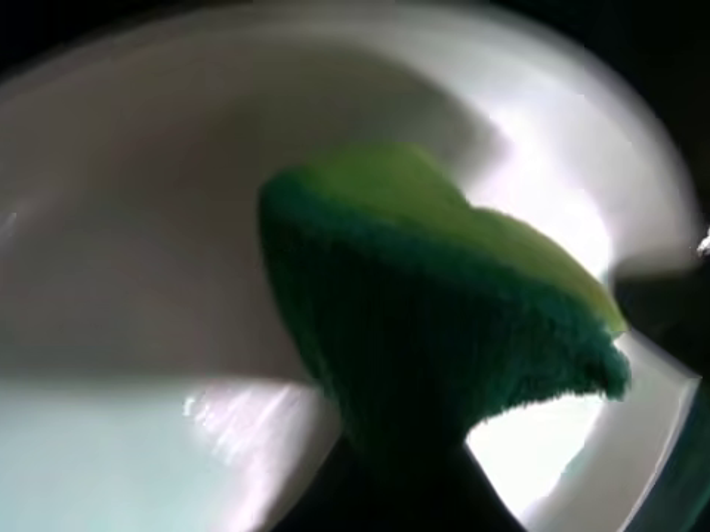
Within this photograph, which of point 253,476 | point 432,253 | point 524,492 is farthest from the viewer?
point 524,492

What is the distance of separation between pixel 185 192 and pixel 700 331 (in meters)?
0.119

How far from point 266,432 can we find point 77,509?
3.9cm

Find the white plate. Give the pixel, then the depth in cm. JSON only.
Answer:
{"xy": [101, 222], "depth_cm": 8.4}

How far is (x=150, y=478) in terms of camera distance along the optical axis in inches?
4.09

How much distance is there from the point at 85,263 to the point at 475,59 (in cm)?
8.0

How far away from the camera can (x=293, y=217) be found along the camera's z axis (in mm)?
77

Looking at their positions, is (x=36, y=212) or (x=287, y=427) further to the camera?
(x=287, y=427)

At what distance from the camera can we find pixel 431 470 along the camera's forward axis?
0.230 ft

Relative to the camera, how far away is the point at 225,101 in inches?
3.21

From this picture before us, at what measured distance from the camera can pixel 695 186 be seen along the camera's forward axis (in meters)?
0.127

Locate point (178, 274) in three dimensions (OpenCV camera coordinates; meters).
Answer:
(-0.032, 0.001, 0.091)

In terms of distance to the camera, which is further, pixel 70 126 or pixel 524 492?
pixel 524 492

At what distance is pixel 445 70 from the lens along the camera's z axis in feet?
0.295

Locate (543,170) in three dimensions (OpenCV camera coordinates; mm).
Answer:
(43, -22, 107)

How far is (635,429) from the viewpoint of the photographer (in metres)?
0.156

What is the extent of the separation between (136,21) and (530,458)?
15.0 cm

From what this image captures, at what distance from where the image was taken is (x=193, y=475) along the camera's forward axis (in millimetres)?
107
